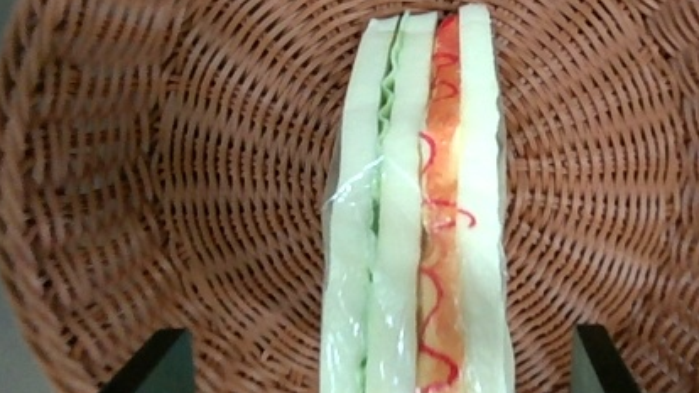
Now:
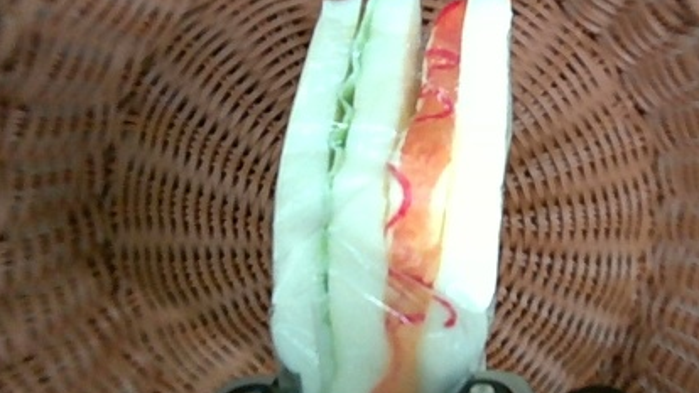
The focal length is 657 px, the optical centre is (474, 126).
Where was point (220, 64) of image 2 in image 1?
[257, 23]
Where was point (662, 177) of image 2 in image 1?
[688, 120]
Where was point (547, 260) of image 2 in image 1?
[578, 202]
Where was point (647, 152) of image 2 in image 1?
[673, 96]
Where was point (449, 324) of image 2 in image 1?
moved
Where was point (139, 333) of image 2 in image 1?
[189, 284]
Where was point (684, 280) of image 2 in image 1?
out of view
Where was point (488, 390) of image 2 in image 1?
on the gripper
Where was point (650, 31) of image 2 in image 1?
out of view
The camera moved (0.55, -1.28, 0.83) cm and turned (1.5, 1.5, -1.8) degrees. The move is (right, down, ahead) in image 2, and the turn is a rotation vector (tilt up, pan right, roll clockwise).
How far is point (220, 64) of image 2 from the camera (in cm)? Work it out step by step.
Match in image 1: (257, 23)
Lens distortion: small
Without the rotation = (257, 23) rotated by (-1.5, -1.5, 1.8) degrees = (242, 33)
Parallax in y = 33 - 64 = -31 px
Pixels from centre = 33 - 126 = -93 px
Depth = (focal length × move down - pixels from centre × move ahead) / parallax = (657 × (-1.28) - (-93) × 0.83) / (-31) = (-840.96 - (-77.19)) / (-31) = -763.77 / (-31) = 24.6 cm
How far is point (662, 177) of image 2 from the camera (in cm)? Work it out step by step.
Match in image 1: (688, 120)
Lens distortion: small
Without the rotation = (688, 120) rotated by (-1.5, -1.5, 1.8) degrees = (669, 144)
Parallax in y = 144 - 177 = -33 px
Pixels from centre = 144 - 126 = 18 px
Depth = (focal length × move down - pixels from centre × move ahead) / parallax = (657 × (-1.28) - 18 × 0.83) / (-33) = (-840.96 - 14.94) / (-33) = -855.9 / (-33) = 25.9 cm
